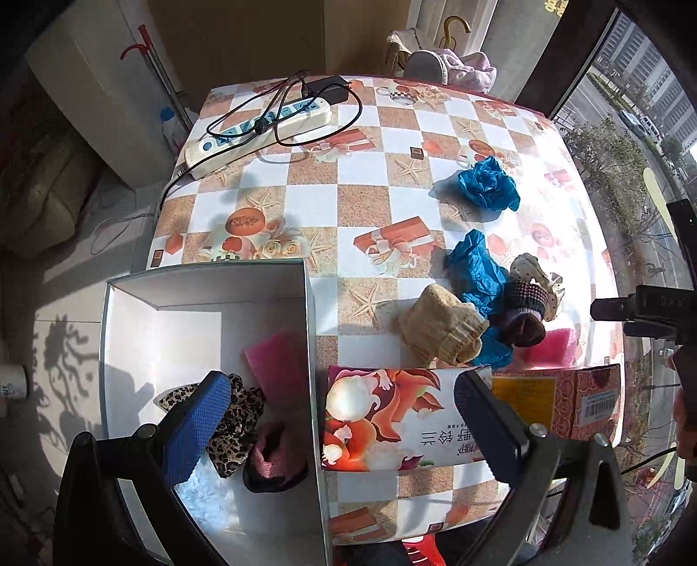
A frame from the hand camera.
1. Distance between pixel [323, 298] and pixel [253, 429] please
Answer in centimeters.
15.1 centimeters
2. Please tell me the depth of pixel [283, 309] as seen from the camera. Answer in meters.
0.276 meters
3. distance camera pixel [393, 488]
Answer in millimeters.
230 millimeters
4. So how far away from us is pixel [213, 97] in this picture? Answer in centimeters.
36.8 centimeters
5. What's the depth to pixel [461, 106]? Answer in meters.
0.373 meters
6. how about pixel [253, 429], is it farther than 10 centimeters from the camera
Yes
